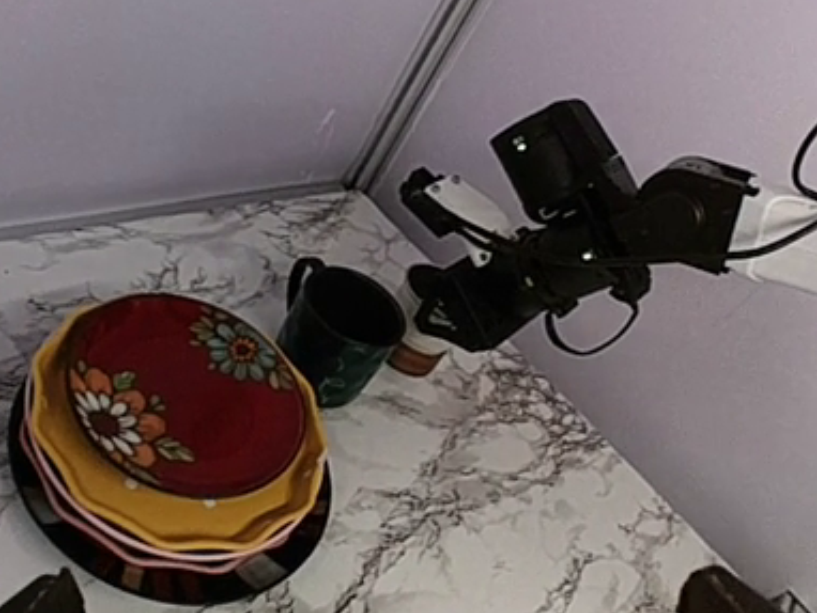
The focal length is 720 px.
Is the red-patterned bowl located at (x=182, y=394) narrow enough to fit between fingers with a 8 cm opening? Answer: No.
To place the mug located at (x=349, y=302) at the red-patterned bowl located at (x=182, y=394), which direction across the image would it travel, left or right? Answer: Left.
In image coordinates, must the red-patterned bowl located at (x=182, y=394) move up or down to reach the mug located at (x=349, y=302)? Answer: Up.
